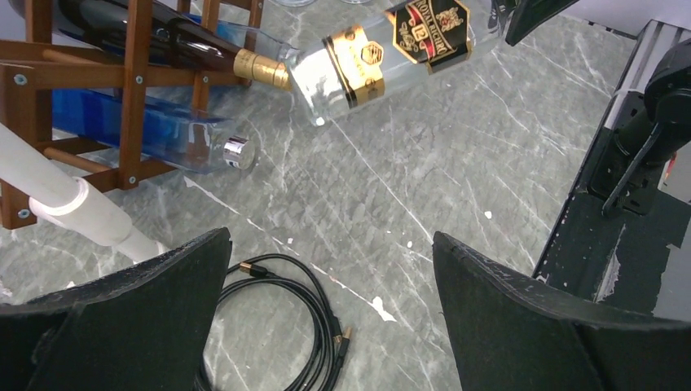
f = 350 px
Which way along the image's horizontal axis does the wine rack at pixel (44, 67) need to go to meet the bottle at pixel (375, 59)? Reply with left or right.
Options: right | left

right

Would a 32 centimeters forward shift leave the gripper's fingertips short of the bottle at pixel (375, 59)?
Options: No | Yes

No

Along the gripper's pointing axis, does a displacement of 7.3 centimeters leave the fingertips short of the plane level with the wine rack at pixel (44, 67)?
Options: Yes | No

Yes

